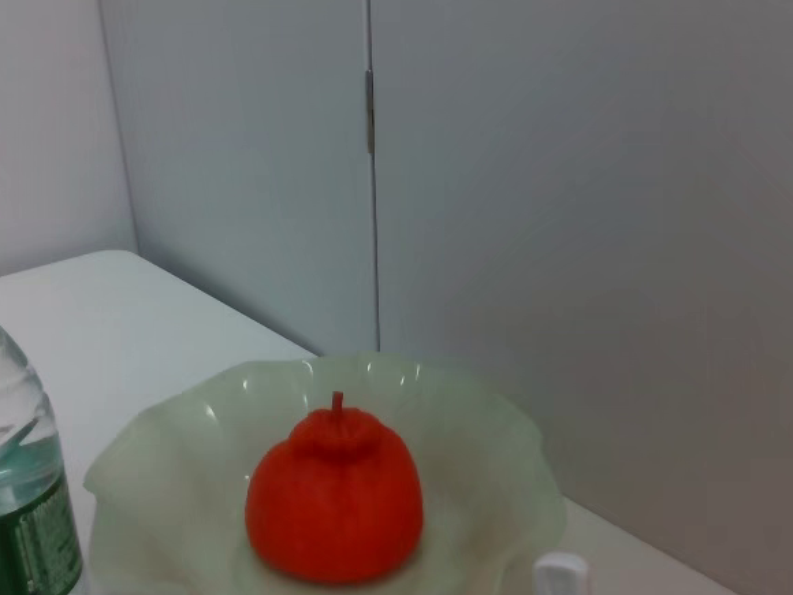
[request] Depth to the plate, please. Reply in plain English.
[reply] Roughly 40.1 cm.
[request] how wide the orange is? Reply in plain English.
[reply] Approximately 8.5 cm.
[request] In this picture, how far from the camera is the orange? Reply in plain English.
[reply] That's 37.9 cm.
